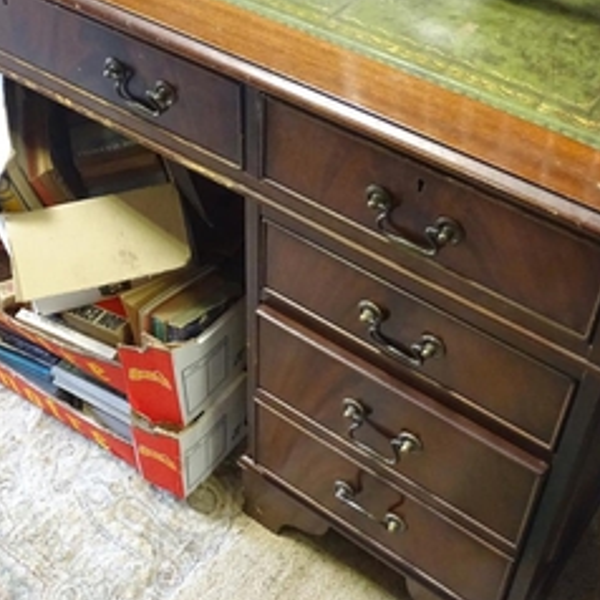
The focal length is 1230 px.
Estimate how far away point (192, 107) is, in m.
1.38
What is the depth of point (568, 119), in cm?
120.7
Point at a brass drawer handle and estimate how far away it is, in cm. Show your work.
Location: (399, 238)
Edge pixels: (366, 202), (452, 245)
Span in pixels = sqrt((452 - 366)**2 + (245 - 202)**2) = 96 px
True span ~ 9.7 cm
Distance = focal length * true span / span in pixels = 1230 * 9.7 / 96 = 124.3 cm
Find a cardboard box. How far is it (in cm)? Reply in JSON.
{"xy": [134, 366], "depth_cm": 166.9}
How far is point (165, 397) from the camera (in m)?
1.69
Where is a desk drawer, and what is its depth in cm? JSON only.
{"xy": [51, 39], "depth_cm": 147.1}
